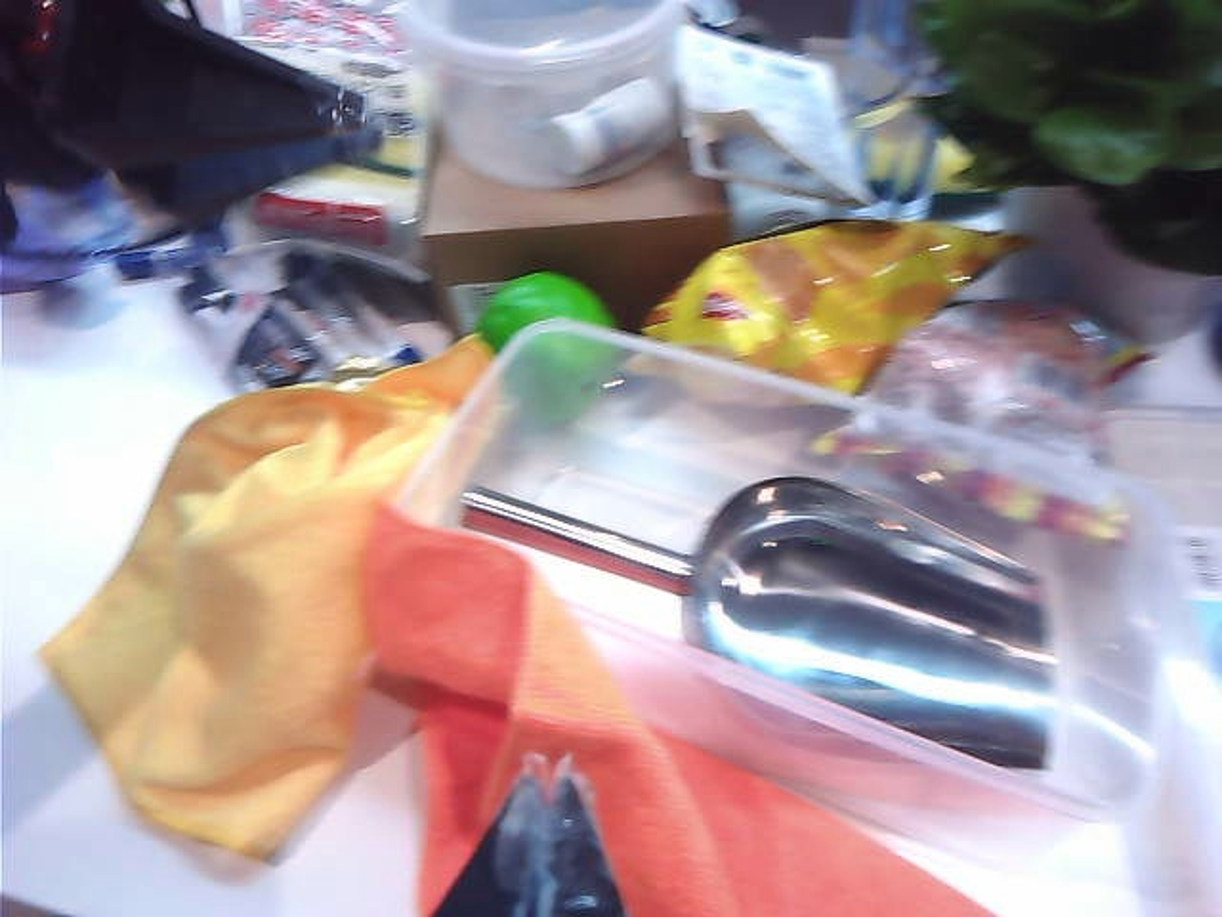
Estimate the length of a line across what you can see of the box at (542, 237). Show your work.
Actual size: about 17.1 cm
Opposite edges: (422, 236), (730, 239)
Size in pixels = sqrt((730 - 422)^2 + (239 - 236)^2) = 308 px
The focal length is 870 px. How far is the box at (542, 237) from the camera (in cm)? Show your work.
Distance = focal length * actual size / size in pixels = 870 * 17.1 / 308 = 48.3 cm
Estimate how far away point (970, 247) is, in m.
0.44
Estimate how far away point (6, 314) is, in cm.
59.1
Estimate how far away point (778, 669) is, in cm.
36.2
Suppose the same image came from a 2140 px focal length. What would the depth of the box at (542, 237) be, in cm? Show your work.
Distance = focal length * actual size / size in pixels = 2140 * 17.1 / 308 = 118.8 cm
